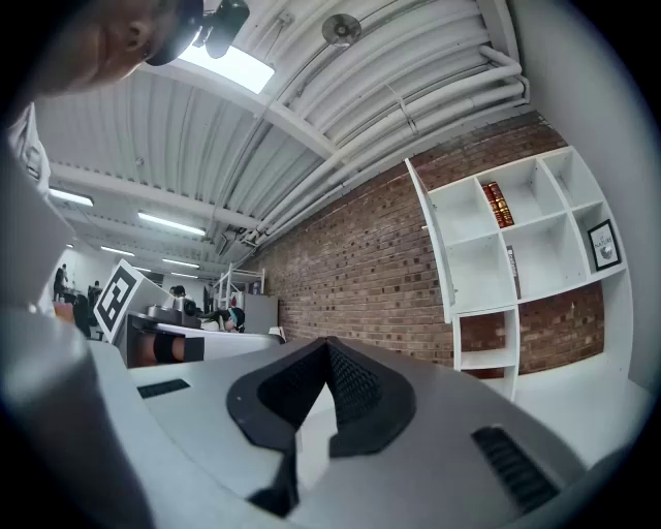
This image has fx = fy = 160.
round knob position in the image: not visible
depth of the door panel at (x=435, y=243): 453 millimetres
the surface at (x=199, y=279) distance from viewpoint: 4058 millimetres
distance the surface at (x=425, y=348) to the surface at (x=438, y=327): 174 millimetres
